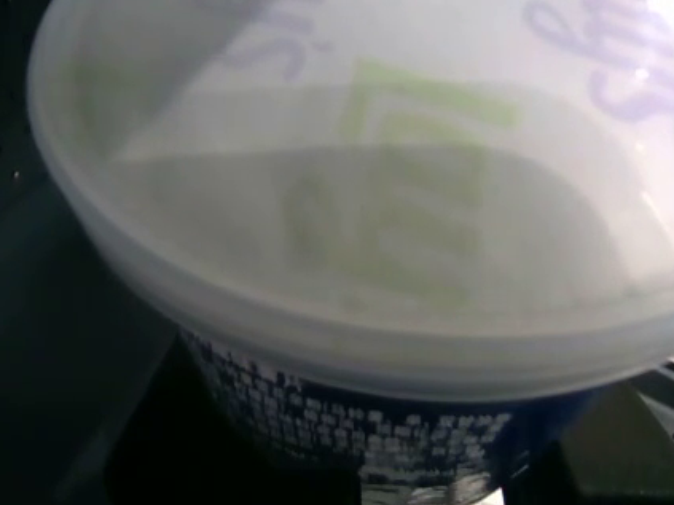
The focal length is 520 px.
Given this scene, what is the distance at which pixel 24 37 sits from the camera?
0.32 metres

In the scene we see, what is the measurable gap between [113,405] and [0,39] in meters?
0.23

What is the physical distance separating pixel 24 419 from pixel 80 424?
0.03 meters

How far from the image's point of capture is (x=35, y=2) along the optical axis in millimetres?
313

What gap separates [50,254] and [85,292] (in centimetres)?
3.9

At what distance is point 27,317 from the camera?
0.988ft

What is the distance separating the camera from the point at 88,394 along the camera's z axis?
0.913 feet

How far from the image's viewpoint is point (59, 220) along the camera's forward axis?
0.34 metres

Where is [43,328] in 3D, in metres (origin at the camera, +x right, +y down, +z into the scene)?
(-0.170, 0.044, 0.298)

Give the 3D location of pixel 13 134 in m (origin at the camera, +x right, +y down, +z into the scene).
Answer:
(-0.211, -0.077, 0.334)

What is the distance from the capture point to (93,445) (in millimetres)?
266

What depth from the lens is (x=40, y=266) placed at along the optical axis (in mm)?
320

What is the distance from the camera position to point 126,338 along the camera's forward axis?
0.972 ft

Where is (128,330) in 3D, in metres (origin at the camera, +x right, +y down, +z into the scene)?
(-0.121, 0.045, 0.299)

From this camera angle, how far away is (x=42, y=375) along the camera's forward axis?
0.930 feet
